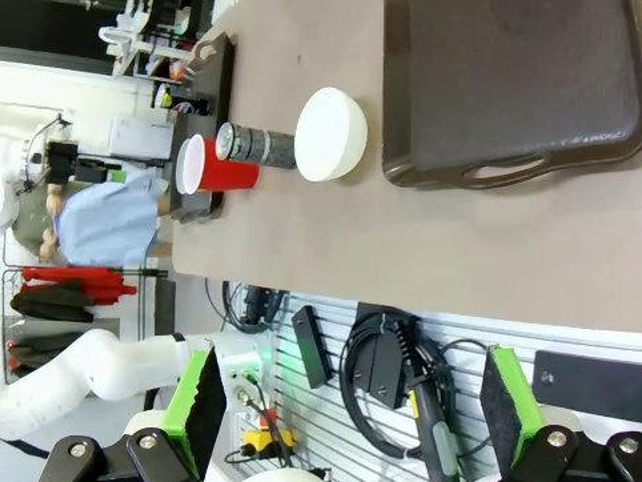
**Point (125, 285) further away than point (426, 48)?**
Yes.

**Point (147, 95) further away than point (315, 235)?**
Yes.

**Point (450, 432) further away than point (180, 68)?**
No.

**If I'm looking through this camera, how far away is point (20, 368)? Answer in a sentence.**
The camera sees point (20, 368) at a depth of 339 centimeters.

